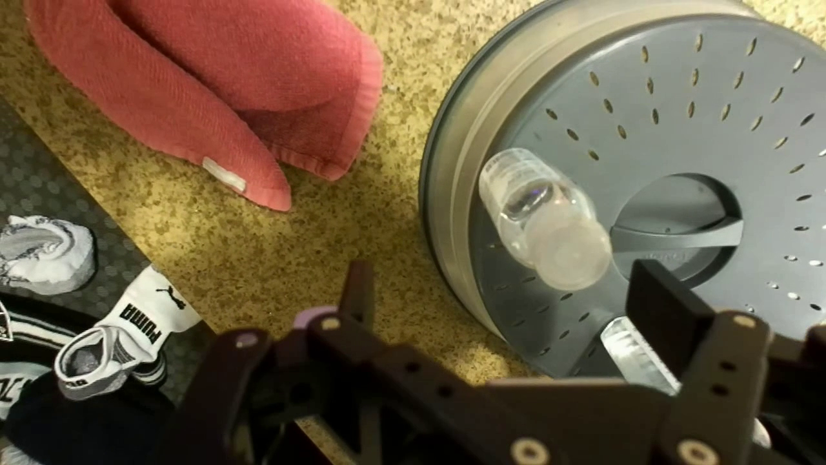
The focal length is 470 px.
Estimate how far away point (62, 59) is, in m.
0.214
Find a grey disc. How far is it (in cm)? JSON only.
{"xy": [666, 99], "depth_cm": 22.2}
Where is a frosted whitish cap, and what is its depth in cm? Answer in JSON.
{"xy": [566, 237], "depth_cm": 14.5}
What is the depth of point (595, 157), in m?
0.232
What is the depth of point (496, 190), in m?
0.194
